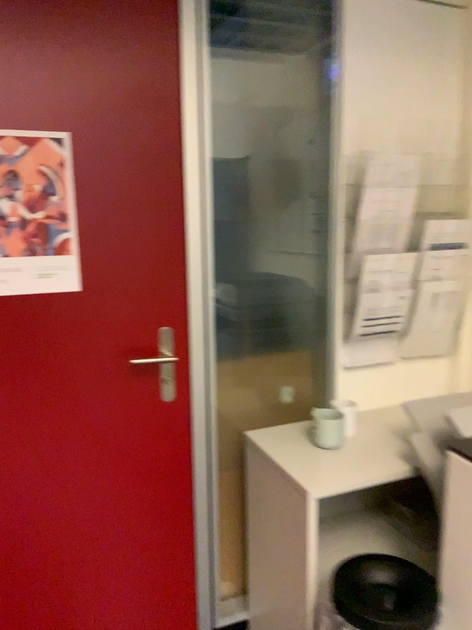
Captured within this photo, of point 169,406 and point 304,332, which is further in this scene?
point 304,332

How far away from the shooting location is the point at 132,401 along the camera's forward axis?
1.59 meters

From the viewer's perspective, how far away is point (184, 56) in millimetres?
1494

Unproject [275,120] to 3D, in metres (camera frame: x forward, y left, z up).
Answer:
(1.86, -0.14, 0.66)

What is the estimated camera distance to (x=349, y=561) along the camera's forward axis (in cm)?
136

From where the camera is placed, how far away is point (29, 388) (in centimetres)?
146

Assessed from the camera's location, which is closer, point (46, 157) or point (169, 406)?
point (46, 157)

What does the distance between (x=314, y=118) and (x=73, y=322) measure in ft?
3.41

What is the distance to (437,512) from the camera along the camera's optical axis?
3.95ft

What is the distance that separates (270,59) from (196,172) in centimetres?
80

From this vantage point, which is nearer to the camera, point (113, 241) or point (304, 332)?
point (113, 241)

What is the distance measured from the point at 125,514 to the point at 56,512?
0.21 metres

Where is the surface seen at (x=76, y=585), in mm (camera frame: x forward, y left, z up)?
(1594, 481, -841)

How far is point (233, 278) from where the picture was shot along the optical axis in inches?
70.5

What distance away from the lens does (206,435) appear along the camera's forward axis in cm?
172

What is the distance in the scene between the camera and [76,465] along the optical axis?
1.54 m

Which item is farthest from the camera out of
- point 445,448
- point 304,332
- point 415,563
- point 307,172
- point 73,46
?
point 304,332

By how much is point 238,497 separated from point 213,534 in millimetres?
152

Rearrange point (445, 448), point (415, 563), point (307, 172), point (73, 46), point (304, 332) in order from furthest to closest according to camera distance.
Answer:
1. point (304, 332)
2. point (307, 172)
3. point (415, 563)
4. point (73, 46)
5. point (445, 448)

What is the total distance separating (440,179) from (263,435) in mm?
1099

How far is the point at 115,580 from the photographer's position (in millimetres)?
1642

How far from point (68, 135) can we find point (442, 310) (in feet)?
4.57

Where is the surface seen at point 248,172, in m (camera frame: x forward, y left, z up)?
(1.77, -0.04, 0.46)
